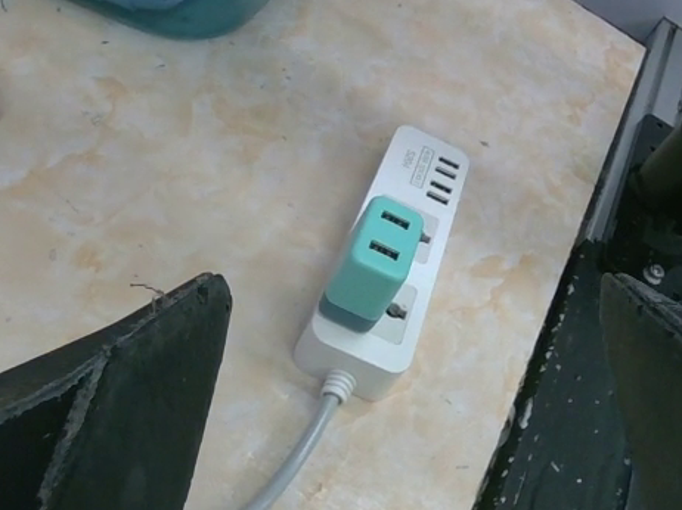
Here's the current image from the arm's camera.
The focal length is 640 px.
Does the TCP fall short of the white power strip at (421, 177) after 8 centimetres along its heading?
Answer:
yes
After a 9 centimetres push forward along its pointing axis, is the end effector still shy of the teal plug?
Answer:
no
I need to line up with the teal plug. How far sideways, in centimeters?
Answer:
left 1.6
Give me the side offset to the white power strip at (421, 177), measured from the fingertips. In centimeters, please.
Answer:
right 0.5
